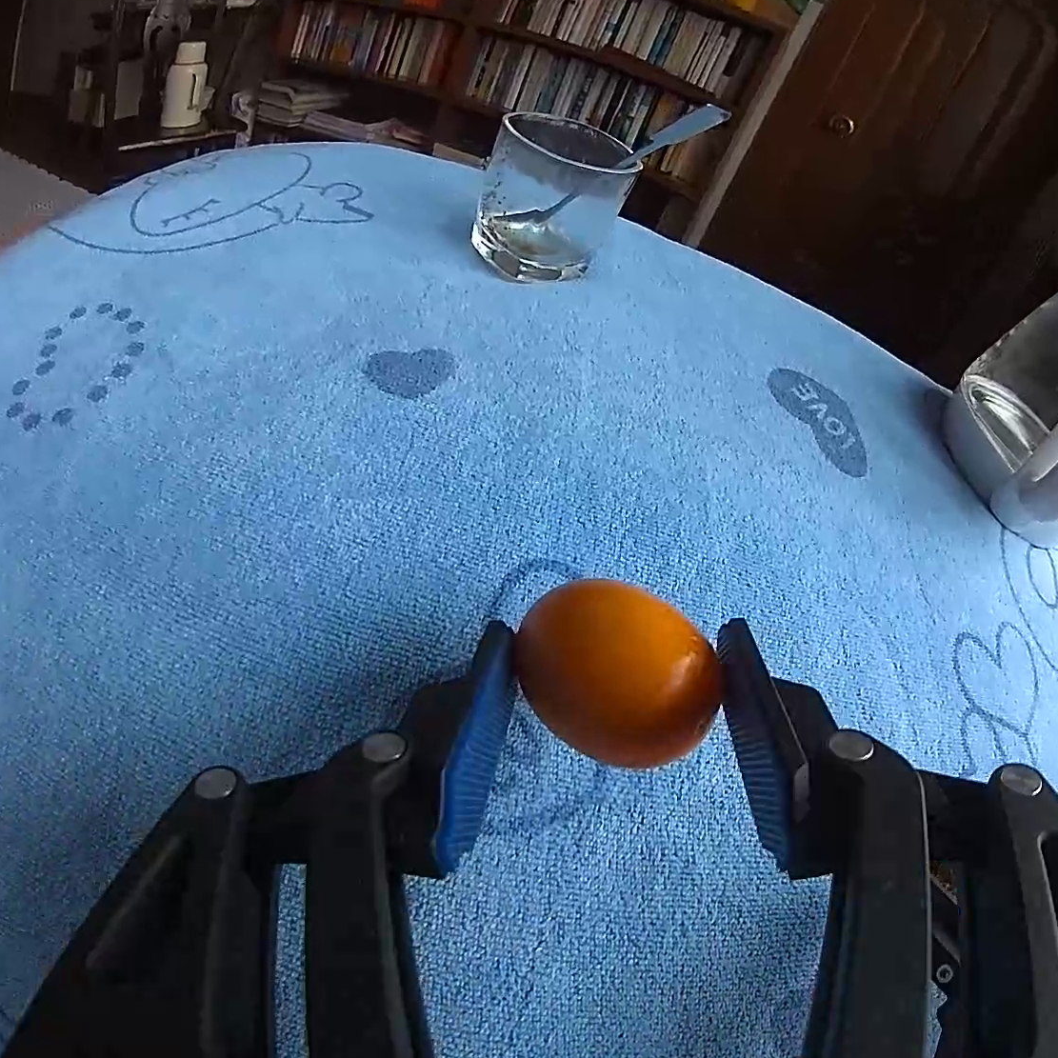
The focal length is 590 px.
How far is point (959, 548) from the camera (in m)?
0.270
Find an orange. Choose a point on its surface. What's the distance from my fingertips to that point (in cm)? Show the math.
Where the fingertips would meet: at (615, 637), depth: about 13.1 cm
Orange: at (614, 670), depth: about 10.1 cm
Forward = object depth - fingertip depth = 10.1 - 13.1 = -3.0 cm
Right of the fingertips: about 0.0 cm
Down from the fingertips: about -0.1 cm
Straight-line distance = sqrt(forward^2 + right^2 + down^2) = sqrt((-3.0)^2 + 0.0^2 + (-0.1)^2) = 3.0 cm
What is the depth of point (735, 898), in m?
0.122
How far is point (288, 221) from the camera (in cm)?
23.4
